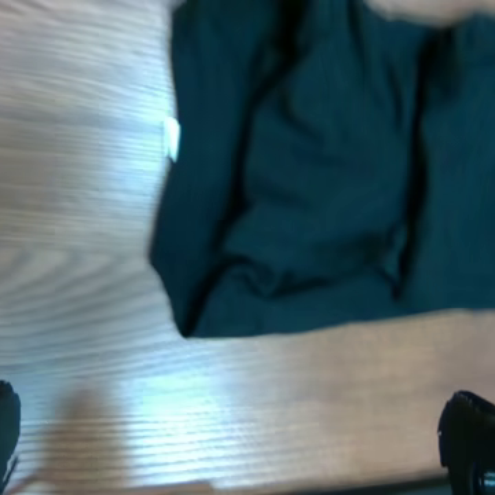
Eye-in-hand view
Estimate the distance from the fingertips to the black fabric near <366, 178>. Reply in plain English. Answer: About 27.3 cm from the black fabric near <366, 178>.
